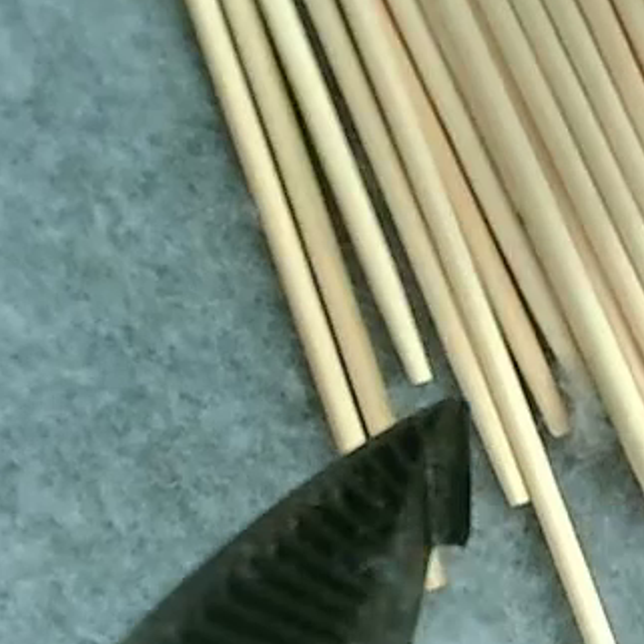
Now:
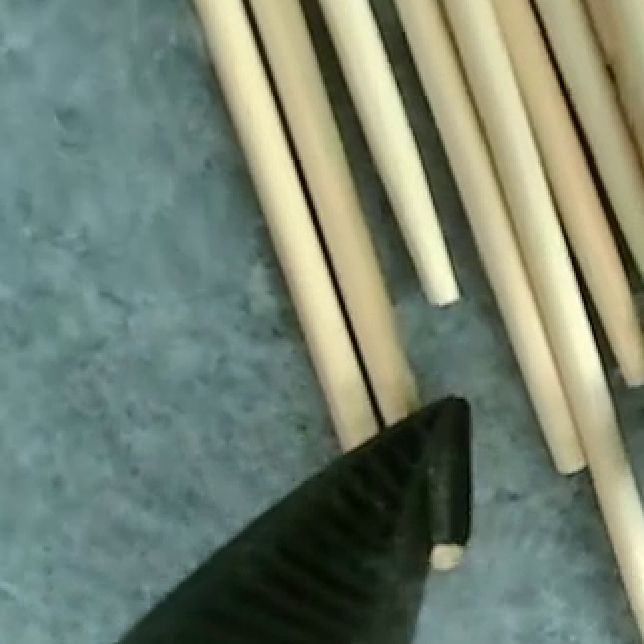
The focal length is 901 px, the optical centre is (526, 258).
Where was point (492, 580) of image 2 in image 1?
[468, 600]
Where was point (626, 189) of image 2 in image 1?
[539, 297]
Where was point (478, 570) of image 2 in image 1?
[457, 592]
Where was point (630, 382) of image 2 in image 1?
[555, 432]
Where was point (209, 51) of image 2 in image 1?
[263, 226]
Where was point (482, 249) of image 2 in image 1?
[446, 345]
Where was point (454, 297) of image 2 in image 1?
[428, 377]
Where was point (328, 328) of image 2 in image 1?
[342, 406]
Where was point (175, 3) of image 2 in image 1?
[241, 199]
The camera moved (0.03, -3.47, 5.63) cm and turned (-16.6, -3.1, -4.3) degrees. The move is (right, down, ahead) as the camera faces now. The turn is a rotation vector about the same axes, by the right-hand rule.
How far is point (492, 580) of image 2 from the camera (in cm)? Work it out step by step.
Match in image 1: (468, 600)
Lens distortion: small
Without the rotation = (468, 600) rotated by (16.6, 3.1, 4.3) degrees = (505, 321)
Disparity in y = 321 - 580 = -259 px
Pixels from centre = 321 - 258 = 63 px
Depth = (focal length * move down - pixels from centre * move ahead) / disparity = (901 * (-3.47) - 63 * 5.63) / (-259) = (-3126.47 - 354.69) / (-259) = -3481.16 / (-259) = 13.4 cm
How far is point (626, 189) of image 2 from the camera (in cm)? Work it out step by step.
Match in image 1: (539, 297)
Lens distortion: small
Without the rotation = (539, 297) rotated by (16.6, 3.1, 4.3) degrees = (596, 34)
Disparity in y = 34 - 189 = -155 px
Pixels from centre = 34 - 258 = -224 px
Depth = (focal length * move down - pixels from centre * move ahead) / disparity = (901 * (-3.47) - (-224) * 5.63) / (-155) = (-3126.47 - (-1261.12)) / (-155) = -1865.35 / (-155) = 12.0 cm
